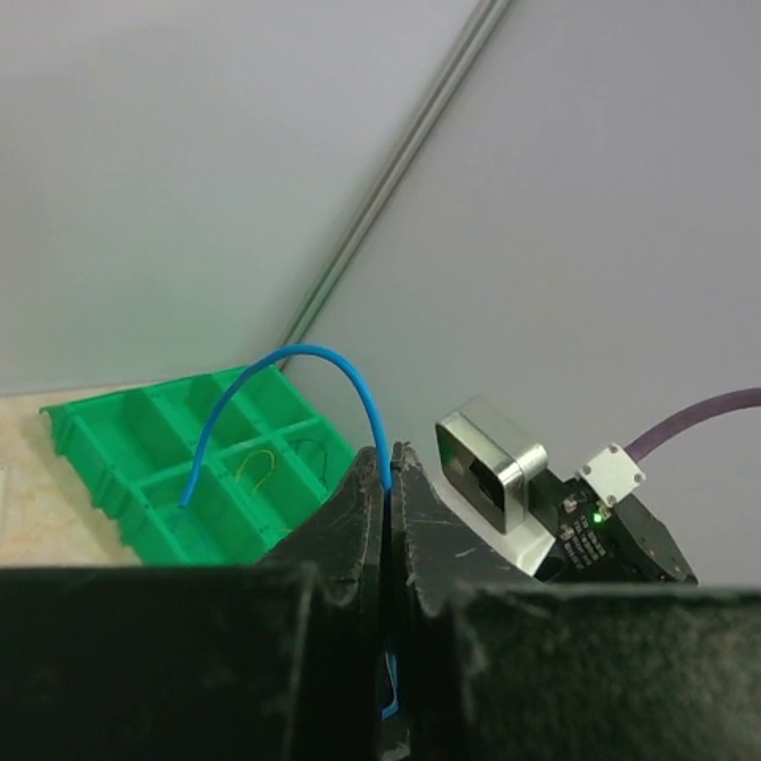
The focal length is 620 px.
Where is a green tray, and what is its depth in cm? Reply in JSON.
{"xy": [276, 460], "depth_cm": 90.1}
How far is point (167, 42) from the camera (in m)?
0.627
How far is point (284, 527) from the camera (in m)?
0.900
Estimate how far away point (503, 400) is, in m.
0.915
